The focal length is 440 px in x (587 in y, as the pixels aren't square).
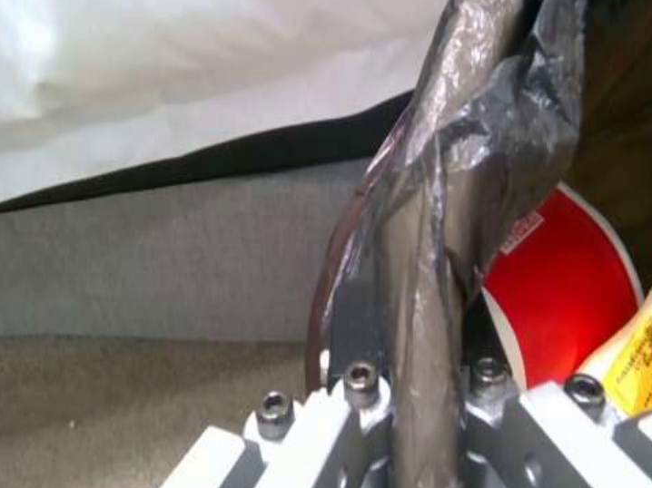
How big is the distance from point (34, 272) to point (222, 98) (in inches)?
10.68

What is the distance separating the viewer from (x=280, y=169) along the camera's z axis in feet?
1.211

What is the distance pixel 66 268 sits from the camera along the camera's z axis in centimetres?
42.6

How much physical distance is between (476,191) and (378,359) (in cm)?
3.8

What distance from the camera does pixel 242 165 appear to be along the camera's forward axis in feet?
1.180

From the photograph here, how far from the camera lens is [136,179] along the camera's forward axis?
36.0cm

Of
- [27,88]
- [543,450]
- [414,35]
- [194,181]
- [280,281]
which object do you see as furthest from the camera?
[280,281]

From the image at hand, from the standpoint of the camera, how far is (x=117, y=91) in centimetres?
25.2

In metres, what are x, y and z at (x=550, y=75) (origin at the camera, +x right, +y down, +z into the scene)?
(0.061, -0.034, 0.114)

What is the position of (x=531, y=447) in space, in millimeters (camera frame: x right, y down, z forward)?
(40, 30, 82)

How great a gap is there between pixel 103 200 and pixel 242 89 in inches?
6.76

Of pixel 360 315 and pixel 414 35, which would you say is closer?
pixel 360 315

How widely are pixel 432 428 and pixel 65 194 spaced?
36.9 centimetres

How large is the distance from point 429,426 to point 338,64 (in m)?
0.220

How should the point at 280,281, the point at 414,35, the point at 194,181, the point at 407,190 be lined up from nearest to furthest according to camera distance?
the point at 407,190 < the point at 414,35 < the point at 194,181 < the point at 280,281

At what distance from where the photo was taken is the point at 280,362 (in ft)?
1.575

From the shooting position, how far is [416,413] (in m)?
0.092

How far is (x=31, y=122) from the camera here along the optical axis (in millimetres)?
249

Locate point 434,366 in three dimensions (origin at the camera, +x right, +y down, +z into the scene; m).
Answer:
(0.024, 0.020, 0.094)

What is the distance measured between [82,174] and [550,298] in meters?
0.282

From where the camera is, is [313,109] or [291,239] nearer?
[313,109]

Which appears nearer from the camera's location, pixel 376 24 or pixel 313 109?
pixel 376 24

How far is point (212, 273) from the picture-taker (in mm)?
432
